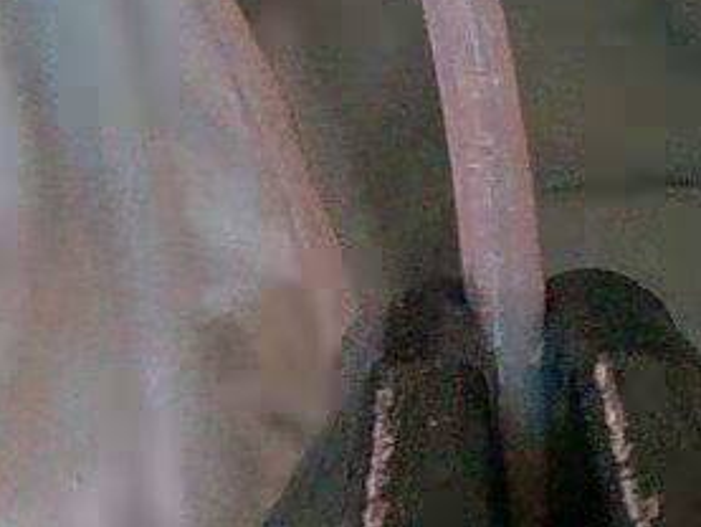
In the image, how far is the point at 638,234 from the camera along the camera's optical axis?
48.0 cm

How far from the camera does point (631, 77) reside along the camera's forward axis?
0.544 metres

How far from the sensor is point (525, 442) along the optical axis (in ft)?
0.262

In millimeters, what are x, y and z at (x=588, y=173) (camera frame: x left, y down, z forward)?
(-119, -45, 501)

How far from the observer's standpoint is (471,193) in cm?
9.0

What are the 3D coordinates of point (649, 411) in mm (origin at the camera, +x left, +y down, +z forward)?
(-20, 10, 68)

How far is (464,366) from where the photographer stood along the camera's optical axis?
0.241 feet

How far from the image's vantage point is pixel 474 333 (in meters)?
0.081

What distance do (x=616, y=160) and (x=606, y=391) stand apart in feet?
1.496

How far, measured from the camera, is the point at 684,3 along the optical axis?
24.63 inches

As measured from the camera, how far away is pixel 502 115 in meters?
0.090

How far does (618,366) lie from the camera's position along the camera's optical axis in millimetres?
71

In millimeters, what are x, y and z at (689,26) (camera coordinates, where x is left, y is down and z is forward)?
(-205, -143, 599)
